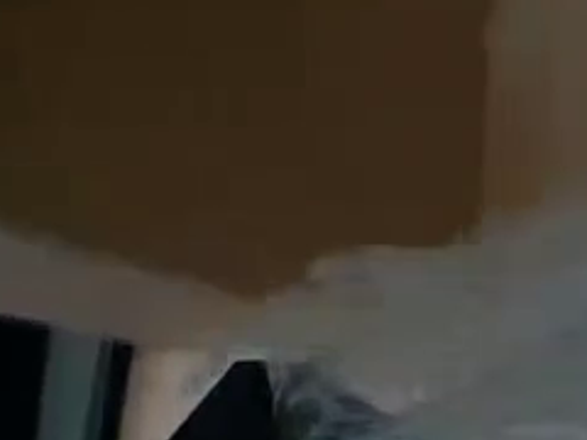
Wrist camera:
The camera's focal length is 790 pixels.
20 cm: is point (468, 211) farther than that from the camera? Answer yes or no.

yes

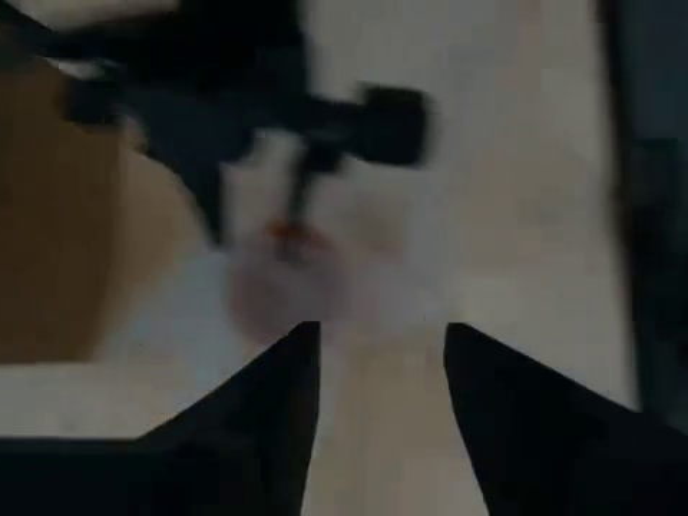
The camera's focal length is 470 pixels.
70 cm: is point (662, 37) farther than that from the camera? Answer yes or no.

no

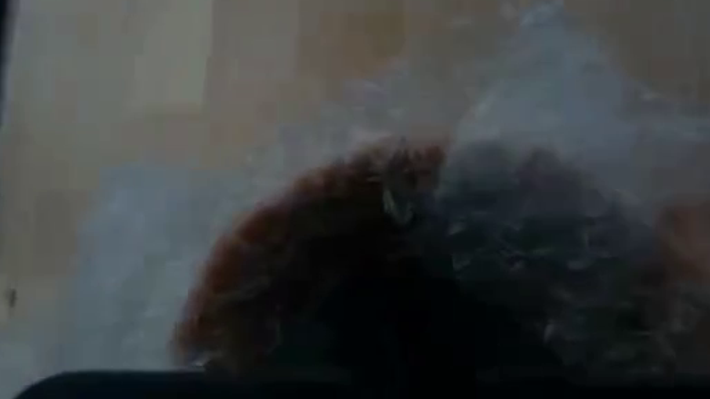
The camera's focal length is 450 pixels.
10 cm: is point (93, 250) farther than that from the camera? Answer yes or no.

yes

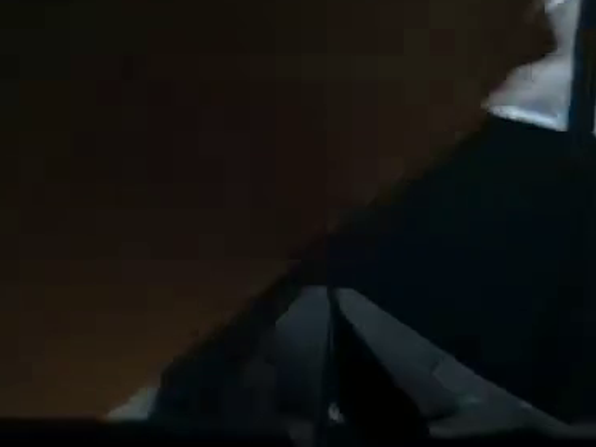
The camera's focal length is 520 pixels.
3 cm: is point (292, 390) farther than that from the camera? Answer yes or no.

yes

